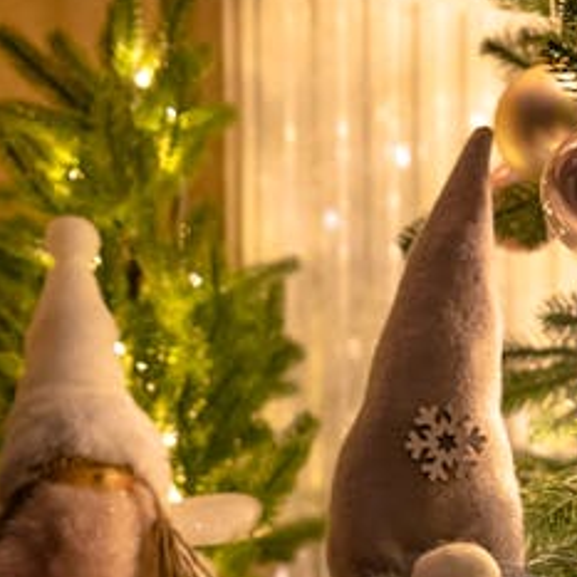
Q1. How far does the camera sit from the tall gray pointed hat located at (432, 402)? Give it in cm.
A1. approx. 96.2 centimeters

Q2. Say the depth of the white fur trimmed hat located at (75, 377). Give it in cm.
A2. approx. 125.1 centimeters

